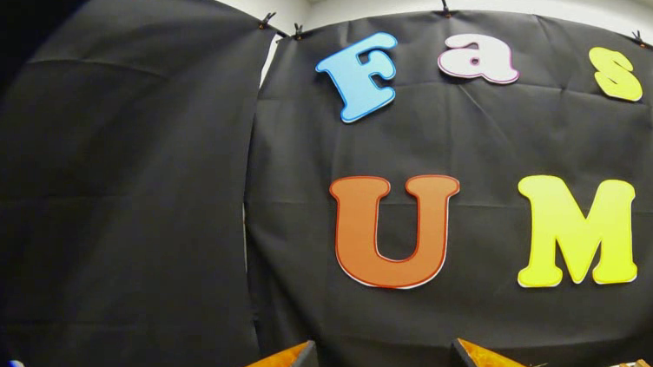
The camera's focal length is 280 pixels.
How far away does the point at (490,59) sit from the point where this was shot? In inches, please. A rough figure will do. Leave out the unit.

24

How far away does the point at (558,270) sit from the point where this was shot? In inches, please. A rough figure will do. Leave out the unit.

16

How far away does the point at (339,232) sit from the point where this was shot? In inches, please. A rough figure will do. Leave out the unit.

26

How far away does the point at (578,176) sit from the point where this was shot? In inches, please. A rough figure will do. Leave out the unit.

18

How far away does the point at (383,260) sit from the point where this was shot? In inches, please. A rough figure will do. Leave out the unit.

23

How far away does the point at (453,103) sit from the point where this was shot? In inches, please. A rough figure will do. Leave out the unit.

24

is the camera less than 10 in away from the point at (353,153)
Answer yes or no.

no

